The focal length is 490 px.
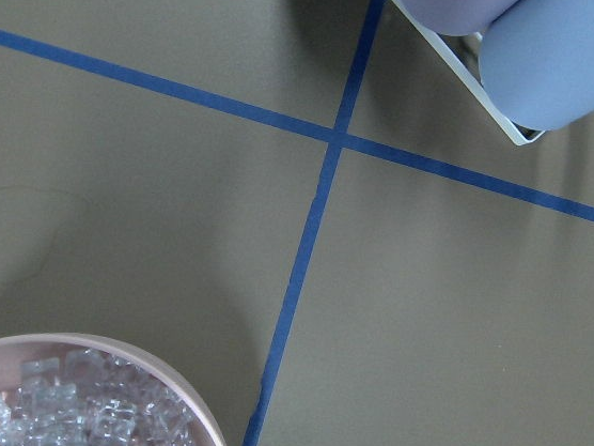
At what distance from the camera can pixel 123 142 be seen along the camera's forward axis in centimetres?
34.2

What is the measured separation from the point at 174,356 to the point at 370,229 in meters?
0.165

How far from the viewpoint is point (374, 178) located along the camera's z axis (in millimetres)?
354

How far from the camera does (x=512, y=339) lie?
14.26 inches

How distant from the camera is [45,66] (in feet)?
1.110

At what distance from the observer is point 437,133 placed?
356mm

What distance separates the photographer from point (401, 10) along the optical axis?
13.92 inches

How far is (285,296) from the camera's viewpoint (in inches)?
13.82

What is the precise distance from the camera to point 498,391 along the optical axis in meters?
0.362

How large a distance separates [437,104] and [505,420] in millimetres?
237

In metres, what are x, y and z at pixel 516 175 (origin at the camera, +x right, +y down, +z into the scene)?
(0.160, -0.034, 0.361)

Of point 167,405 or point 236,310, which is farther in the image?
point 236,310

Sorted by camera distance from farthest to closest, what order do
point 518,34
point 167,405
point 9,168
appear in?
point 9,168, point 167,405, point 518,34

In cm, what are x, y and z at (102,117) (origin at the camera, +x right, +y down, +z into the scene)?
(-13.4, -7.3, 34.1)

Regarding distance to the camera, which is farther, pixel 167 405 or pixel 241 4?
pixel 241 4

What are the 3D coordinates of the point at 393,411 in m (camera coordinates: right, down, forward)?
(0.070, 0.136, 0.357)

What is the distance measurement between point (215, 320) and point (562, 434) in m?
0.271

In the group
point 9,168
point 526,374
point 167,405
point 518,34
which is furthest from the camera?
point 526,374

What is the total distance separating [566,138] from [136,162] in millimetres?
311

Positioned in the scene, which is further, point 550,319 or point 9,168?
point 550,319

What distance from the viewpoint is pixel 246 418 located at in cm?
35.0

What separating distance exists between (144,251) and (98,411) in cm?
10.5

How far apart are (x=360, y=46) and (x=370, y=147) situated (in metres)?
0.071
